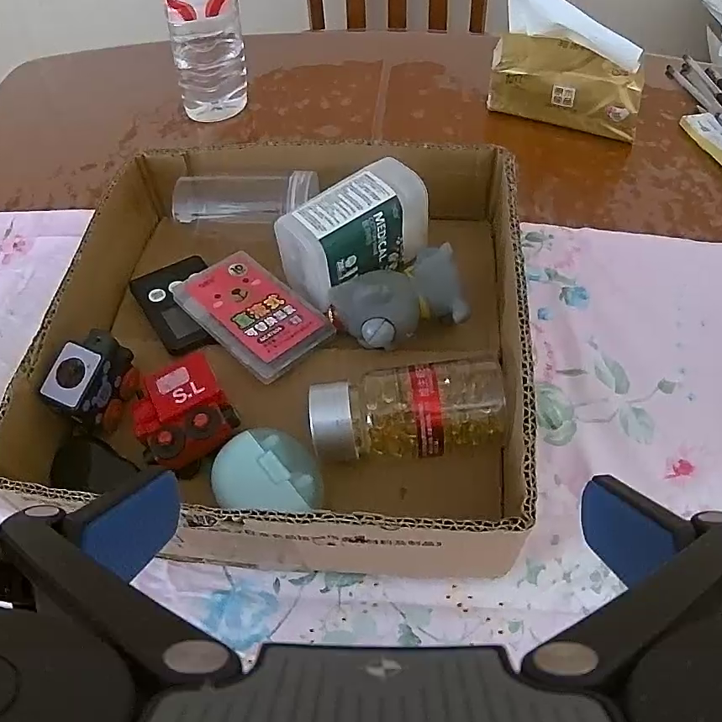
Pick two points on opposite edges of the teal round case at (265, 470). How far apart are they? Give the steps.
Physical size ≈ 5.2 cm
Opposite edges: (211, 467), (318, 473)
Size in the image = √((318 − 211)² + (473 − 467)²) = 107 px
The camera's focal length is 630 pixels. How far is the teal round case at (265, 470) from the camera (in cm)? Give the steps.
Distance from the camera = focal length × physical size ÷ size in the image = 630 × 5.2 ÷ 107 = 30.6 cm
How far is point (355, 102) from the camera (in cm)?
53.8
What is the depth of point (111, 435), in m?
0.32
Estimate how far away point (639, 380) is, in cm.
35.6
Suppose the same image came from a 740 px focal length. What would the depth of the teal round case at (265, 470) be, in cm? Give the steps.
Distance from the camera = focal length × physical size ÷ size in the image = 740 × 5.2 ÷ 107 = 36.0 cm
